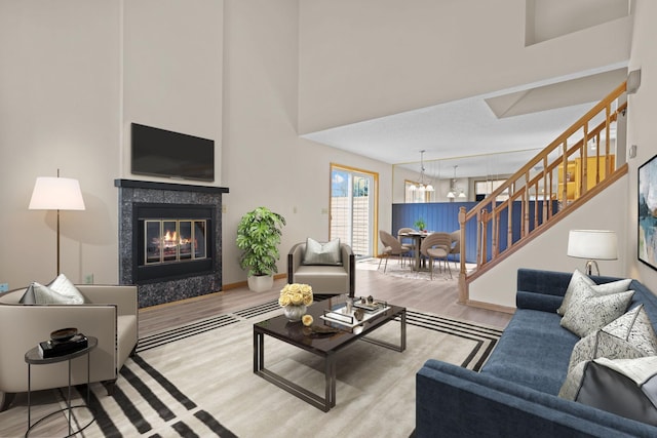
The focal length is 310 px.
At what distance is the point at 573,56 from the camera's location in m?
3.55

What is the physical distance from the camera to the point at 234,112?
16.8ft

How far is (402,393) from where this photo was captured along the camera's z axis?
83.5 inches

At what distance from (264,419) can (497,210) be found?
3628 millimetres

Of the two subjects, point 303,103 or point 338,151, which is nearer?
point 303,103

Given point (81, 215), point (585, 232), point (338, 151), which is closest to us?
point (585, 232)

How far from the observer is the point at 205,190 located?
4.57 m

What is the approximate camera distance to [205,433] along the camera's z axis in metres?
1.74

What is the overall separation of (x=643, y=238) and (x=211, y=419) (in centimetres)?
327

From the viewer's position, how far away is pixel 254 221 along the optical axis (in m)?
4.89

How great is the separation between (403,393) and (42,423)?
2203 mm

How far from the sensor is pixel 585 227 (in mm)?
3443

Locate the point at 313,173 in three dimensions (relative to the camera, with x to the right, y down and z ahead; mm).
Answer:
(-317, -961, 6629)

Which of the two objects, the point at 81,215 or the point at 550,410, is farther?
the point at 81,215

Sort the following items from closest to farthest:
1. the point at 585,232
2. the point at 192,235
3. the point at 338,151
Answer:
the point at 585,232 → the point at 192,235 → the point at 338,151

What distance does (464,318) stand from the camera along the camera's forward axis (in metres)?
3.64

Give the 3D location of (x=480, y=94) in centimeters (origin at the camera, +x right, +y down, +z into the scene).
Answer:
(203, -165, 414)

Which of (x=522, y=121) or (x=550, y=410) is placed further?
(x=522, y=121)

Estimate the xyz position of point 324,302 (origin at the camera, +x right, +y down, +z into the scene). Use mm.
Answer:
(-34, 798, 2988)

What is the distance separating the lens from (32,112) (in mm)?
3246

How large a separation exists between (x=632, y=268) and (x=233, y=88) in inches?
219

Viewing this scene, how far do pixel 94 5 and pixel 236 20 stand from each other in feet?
6.86

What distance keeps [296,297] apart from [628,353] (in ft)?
5.93
